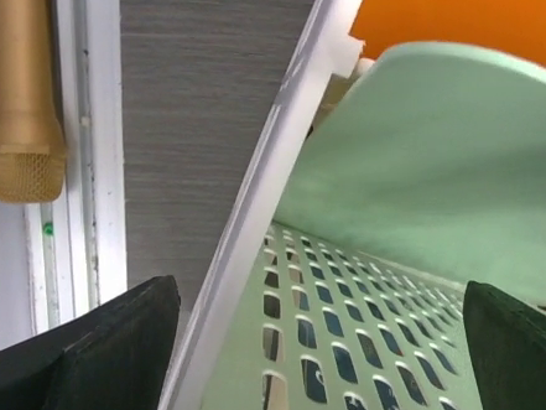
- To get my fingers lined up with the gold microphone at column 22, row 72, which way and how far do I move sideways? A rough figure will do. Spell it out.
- Eighteen centimetres to the left.
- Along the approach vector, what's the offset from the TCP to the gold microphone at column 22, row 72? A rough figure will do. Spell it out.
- Twenty centimetres.
